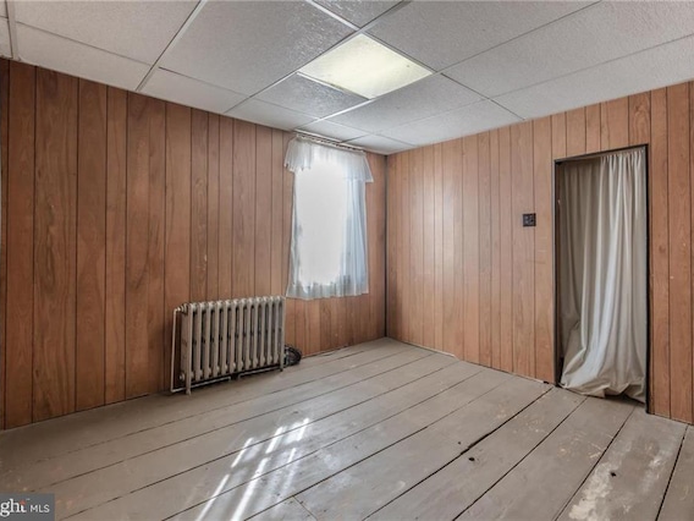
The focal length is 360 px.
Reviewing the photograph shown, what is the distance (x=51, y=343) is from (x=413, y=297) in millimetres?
3301

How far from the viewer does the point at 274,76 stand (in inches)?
97.4

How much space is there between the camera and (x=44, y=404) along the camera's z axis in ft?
8.25

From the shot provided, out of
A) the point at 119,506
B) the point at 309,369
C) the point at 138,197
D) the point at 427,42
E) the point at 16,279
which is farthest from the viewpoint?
the point at 309,369

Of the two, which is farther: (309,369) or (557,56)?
(309,369)

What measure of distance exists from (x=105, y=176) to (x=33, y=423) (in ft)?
5.66

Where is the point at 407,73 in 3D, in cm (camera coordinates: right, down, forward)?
(41, -125, 243)

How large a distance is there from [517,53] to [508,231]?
1.67 m

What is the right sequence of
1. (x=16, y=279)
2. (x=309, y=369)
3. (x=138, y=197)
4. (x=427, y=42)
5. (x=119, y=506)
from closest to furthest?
(x=119, y=506), (x=427, y=42), (x=16, y=279), (x=138, y=197), (x=309, y=369)

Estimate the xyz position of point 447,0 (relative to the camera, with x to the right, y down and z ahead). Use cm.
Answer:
(47, -120, 167)

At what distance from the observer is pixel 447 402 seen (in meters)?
2.76

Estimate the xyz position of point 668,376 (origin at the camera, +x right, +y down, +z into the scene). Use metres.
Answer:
(2.28, 0.82, 2.48)

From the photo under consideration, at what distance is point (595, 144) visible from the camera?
2.79 metres

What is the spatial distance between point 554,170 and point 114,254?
11.8 feet

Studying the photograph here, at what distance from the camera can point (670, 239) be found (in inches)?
96.9

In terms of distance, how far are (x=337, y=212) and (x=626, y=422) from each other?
3.06 metres

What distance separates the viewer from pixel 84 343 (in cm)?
267

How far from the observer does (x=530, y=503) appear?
1.68m

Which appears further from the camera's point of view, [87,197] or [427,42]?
[87,197]

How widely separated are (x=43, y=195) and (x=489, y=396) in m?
3.52

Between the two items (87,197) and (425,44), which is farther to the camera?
(87,197)

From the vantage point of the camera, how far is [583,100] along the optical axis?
2736 mm

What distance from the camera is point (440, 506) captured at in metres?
1.67
